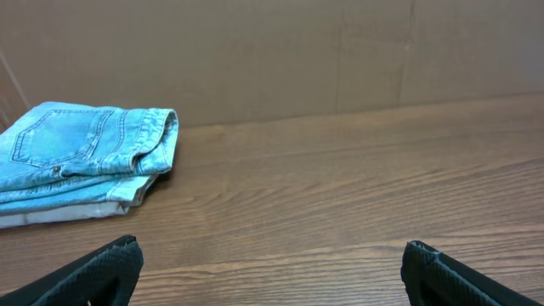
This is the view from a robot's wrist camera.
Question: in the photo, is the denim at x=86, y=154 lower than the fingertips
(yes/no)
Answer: no

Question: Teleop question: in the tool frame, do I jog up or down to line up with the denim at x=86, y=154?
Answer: down

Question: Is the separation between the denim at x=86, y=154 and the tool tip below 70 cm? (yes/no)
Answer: yes

